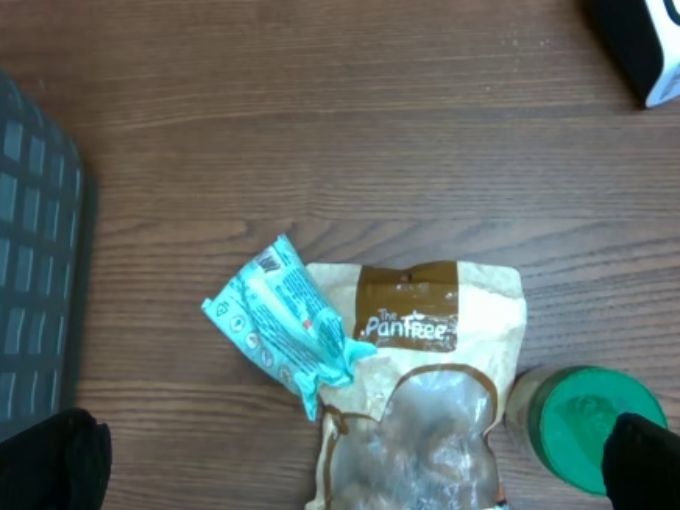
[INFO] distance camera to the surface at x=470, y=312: 33.4 cm
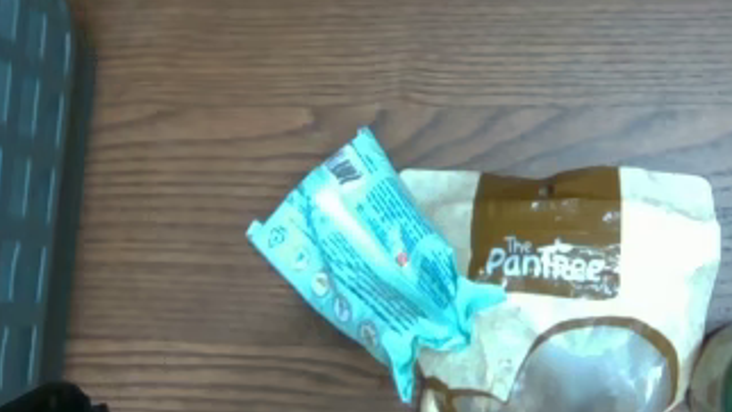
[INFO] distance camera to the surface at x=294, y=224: 35.9 cm
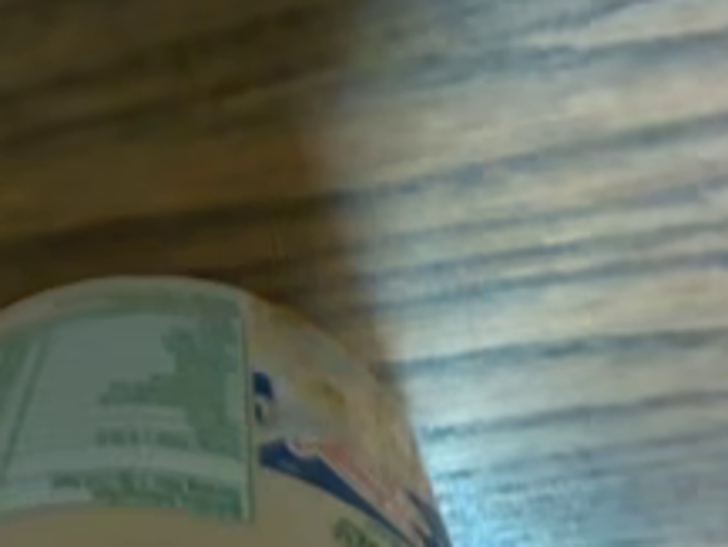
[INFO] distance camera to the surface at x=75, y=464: 8.1 cm
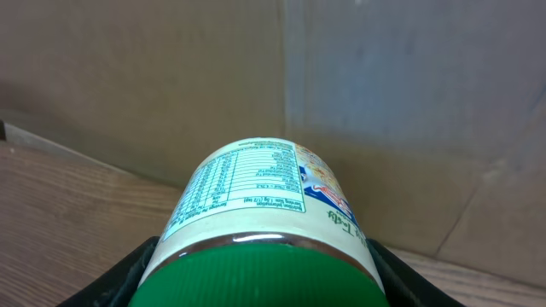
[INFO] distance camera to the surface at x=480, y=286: 23.6 cm
